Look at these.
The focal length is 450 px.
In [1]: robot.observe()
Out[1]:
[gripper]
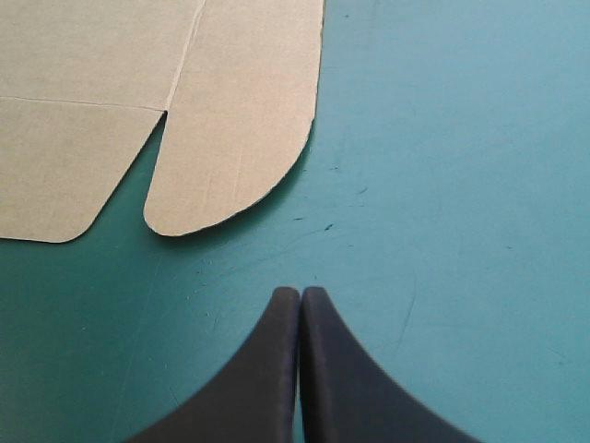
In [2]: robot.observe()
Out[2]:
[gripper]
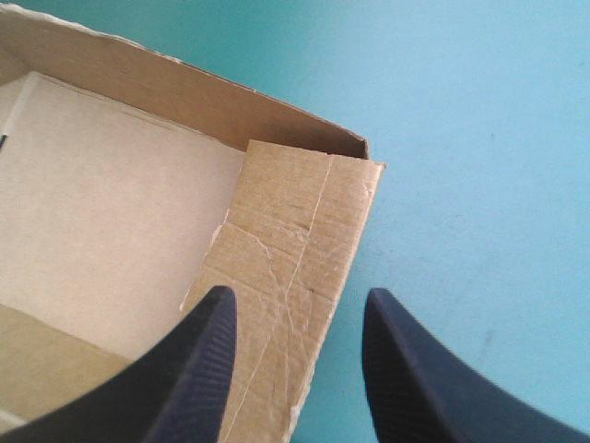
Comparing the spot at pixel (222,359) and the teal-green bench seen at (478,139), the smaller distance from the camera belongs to the spot at pixel (222,359).
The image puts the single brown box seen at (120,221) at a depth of 13.3 in.
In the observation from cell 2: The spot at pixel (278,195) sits 9.8 in from the camera.
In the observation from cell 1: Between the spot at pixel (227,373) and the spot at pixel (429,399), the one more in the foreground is the spot at pixel (227,373).
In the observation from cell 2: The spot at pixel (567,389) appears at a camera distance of 12.2 in.
